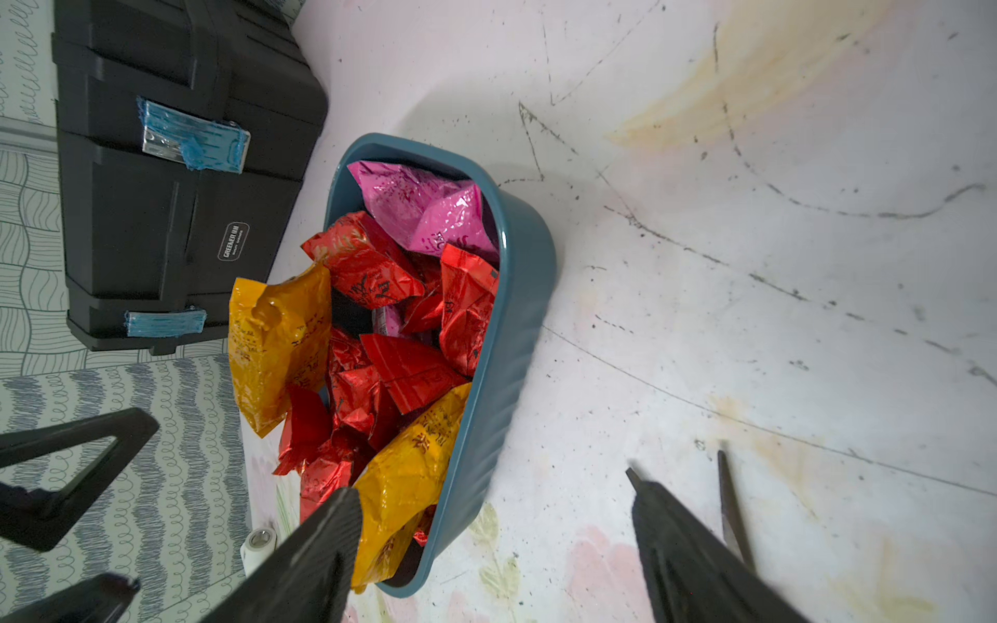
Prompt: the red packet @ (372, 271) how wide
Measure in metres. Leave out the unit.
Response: 0.060

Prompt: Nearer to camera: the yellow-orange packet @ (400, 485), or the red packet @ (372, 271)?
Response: yellow-orange packet

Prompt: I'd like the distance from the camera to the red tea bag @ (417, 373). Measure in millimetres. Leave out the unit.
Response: 198

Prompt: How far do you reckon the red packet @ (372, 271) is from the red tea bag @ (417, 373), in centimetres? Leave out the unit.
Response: 6.6

